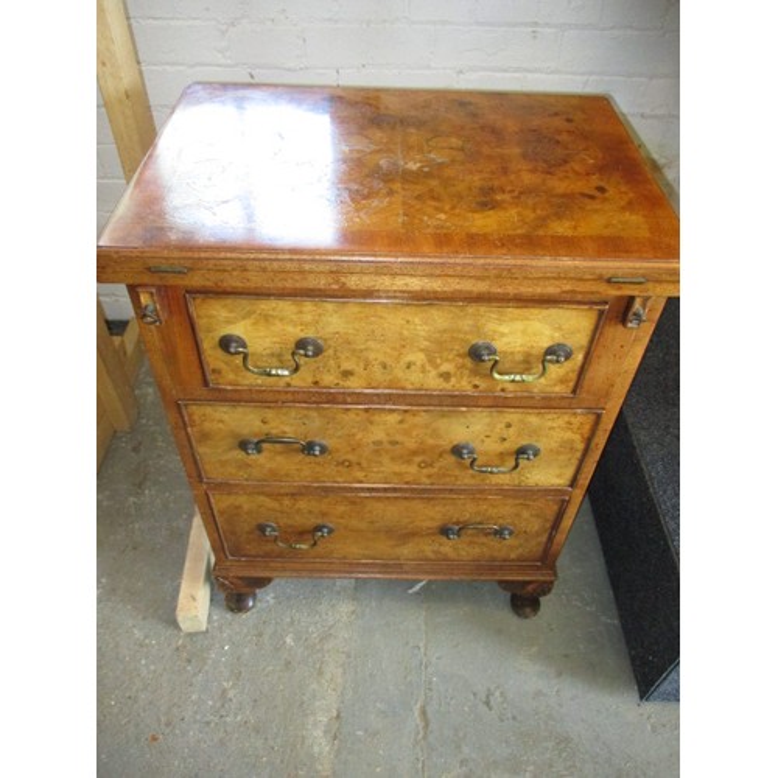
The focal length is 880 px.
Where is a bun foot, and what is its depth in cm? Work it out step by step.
Pixel: (240, 592)
Edge pixels: (218, 585), (255, 595)
Size in the image = √((255 − 218)² + (595 − 585)²) = 38 px
Real size ≈ 5.6 cm
Depth = focal length × real size / size in the image = 880 × 5.6 / 38 = 129.7 cm
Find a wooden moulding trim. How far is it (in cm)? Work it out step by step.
Pixel: (383, 273)
Edge pixels: (98, 268), (677, 277)
Size in the image = √((677 − 98)² + (277 − 268)²) = 579 px
Real size ≈ 57.4 cm
Depth = focal length × real size / size in the image = 880 × 57.4 / 579 = 87.2 cm
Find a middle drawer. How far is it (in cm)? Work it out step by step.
Pixel: (388, 444)
Edge pixels: (192, 441), (584, 447)
Size in the image = √((584 − 192)² + (447 − 441)²) = 392 px
Real size ≈ 46.1 cm
Depth = focal length × real size / size in the image = 880 × 46.1 / 392 = 103.5 cm
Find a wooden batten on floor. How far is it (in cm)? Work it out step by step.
Pixel: (195, 581)
Edge pixels: (192, 630), (198, 511)
Size in the image = √((198 − 192)² + (630 − 511)²) = 119 px
Real size ≈ 17.5 cm
Depth = focal length × real size / size in the image = 880 × 17.5 / 119 = 129.4 cm
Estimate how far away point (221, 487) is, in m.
1.09
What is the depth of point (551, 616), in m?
1.32
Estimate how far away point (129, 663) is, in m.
1.25
